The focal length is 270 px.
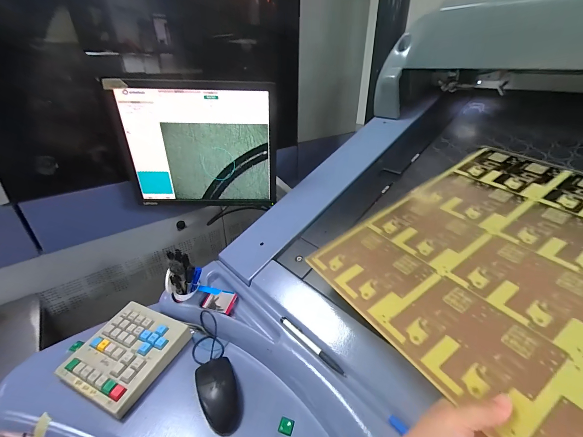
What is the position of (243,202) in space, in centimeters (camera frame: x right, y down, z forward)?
(-13.5, -4.5, 76.8)

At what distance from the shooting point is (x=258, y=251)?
0.660 m

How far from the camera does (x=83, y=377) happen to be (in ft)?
1.480

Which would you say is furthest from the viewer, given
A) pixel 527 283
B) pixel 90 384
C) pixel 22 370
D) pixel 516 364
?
pixel 22 370

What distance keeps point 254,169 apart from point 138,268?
62.3cm

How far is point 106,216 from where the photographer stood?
1.006 m

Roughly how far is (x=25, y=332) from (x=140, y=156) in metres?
0.674

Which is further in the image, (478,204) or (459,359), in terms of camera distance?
(478,204)

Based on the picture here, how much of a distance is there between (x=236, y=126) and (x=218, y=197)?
0.661 feet

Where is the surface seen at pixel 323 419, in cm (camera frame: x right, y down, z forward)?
(4.5, 28.6, 39.2)

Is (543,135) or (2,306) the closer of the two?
(543,135)

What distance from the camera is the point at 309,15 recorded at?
3.074 feet

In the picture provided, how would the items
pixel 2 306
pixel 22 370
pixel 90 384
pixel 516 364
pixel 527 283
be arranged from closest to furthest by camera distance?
pixel 516 364 → pixel 527 283 → pixel 90 384 → pixel 22 370 → pixel 2 306

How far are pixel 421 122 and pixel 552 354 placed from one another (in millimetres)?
633

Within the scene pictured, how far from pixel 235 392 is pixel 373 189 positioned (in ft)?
1.581

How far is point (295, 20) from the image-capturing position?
0.907 metres

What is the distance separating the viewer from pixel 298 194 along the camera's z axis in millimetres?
720

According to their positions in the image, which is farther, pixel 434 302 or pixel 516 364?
pixel 434 302

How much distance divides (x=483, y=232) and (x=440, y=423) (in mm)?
295

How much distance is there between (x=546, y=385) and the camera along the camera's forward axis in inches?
10.59

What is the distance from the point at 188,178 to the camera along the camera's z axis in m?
0.710

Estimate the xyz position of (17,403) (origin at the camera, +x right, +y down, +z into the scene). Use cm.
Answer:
(-49.2, 33.2, 49.4)

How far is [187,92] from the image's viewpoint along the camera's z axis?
630 millimetres
